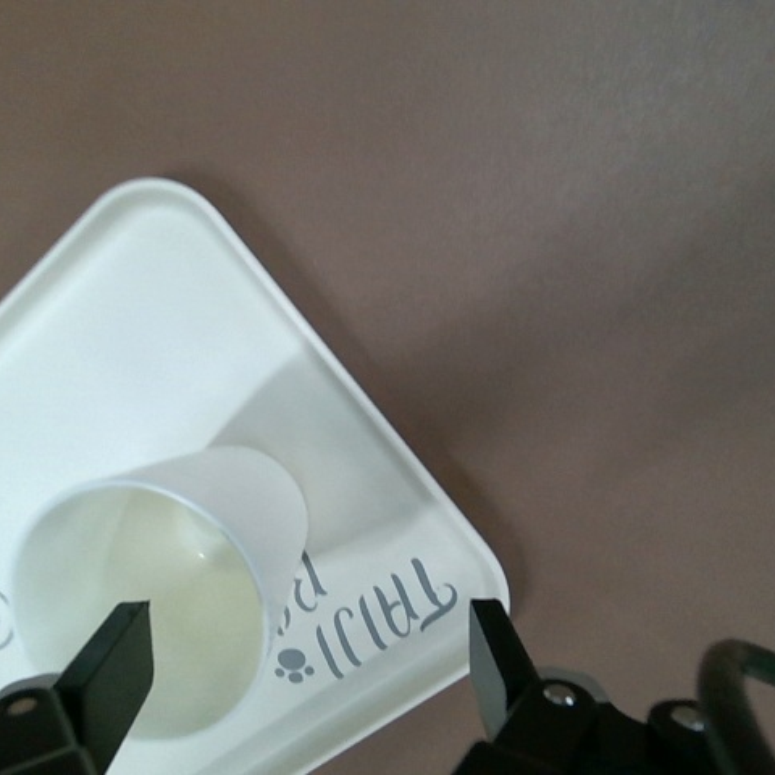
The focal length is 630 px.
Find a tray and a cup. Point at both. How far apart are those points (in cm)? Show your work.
Tray: at (147, 343), depth ≈ 24.2 cm
Cup: at (197, 533), depth ≈ 24.7 cm
Offset in the image plane ≈ 7.7 cm
Depth offset = 24.7 − 24.2 = 0.5 cm
Straight-line distance = √(offset in the image plane² + depth offset²) = √(7.7² + 0.5²) = 7.7 cm
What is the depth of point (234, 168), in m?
0.23
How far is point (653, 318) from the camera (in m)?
0.21
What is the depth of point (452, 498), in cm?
23.3
